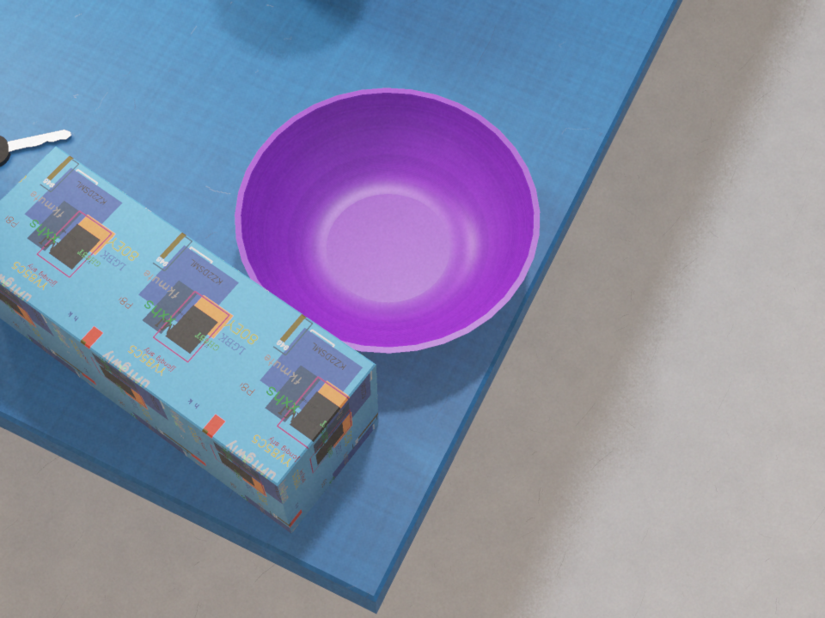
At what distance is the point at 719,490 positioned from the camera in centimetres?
133.0

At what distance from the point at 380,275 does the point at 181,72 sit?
0.175 meters

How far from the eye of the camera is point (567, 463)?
1.341 m

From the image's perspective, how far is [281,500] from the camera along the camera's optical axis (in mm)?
540

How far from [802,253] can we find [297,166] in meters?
0.957

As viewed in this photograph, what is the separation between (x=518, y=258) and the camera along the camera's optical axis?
619 millimetres

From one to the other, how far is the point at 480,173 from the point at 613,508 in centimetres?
74.7

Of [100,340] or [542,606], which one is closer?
[100,340]

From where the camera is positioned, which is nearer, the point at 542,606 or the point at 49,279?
the point at 49,279

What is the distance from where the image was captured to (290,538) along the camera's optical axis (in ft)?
1.926

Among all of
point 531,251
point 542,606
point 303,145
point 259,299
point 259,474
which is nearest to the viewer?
point 259,474

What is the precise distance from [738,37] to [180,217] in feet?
3.673

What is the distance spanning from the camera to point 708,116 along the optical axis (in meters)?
1.539

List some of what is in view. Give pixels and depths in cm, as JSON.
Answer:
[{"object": "bowl", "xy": [388, 218], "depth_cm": 65.9}]

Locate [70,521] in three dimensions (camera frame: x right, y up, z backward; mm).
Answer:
(-362, -225, -1308)

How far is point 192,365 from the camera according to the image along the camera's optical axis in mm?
543

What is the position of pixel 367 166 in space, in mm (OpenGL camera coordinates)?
(-24, 77, -667)

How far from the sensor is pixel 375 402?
1.912 feet
